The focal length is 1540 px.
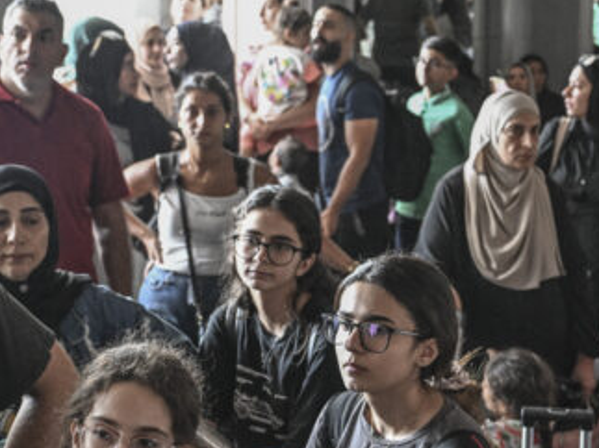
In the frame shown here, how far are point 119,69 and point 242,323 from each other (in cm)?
335

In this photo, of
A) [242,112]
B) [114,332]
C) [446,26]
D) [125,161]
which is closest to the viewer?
[114,332]

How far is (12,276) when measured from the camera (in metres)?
3.89

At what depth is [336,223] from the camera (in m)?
7.41

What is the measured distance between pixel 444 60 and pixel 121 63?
6.48ft

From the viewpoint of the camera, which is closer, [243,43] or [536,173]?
[536,173]

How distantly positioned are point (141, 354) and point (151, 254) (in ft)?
10.4

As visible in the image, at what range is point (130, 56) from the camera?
7.27 m

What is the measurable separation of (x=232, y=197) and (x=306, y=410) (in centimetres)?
190

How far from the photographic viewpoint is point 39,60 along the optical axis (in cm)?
530

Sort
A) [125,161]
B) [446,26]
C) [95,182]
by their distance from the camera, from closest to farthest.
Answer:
[95,182] → [125,161] → [446,26]

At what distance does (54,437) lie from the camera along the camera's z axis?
2.84 meters

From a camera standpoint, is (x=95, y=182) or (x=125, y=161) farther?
(x=125, y=161)

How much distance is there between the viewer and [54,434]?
284 centimetres

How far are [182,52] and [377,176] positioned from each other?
180 cm

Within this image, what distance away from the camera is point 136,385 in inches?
113

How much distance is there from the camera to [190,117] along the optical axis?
5.59 m

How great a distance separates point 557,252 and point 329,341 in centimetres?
233

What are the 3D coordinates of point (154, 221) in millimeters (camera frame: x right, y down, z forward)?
(-604, -10, 6496)

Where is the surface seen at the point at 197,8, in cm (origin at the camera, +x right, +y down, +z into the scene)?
(-65, -138, 1000)

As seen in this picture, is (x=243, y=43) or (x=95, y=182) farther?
(x=243, y=43)

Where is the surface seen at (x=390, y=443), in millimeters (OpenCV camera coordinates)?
(174, 423, 2942)

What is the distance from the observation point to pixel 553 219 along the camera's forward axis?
594 centimetres
